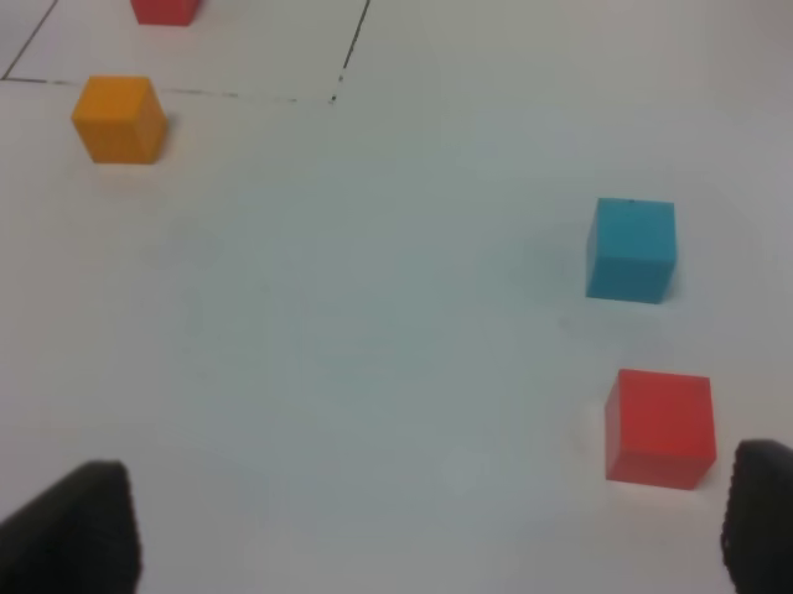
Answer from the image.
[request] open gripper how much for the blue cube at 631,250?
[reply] approximately 4.4 cm
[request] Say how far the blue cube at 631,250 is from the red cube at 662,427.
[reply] approximately 10.1 cm
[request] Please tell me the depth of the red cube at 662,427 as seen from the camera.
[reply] approximately 33.7 cm
